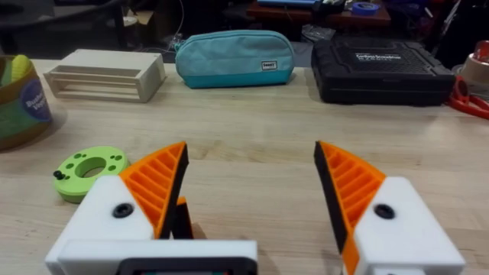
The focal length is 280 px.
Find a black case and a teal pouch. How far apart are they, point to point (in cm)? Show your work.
Black case: at (380, 70), depth ~ 49.2 cm
Teal pouch: at (234, 56), depth ~ 54.3 cm
Offset across the image ~ 26.1 cm
Depth offset = 54.3 - 49.2 = 5.1 cm
Distance = sqrt(offset across the image**2 + depth offset**2) = sqrt(26.1**2 + 5.1**2) = 26.6 cm
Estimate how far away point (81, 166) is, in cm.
37.4
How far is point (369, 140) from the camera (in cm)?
43.8
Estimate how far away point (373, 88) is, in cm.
49.6
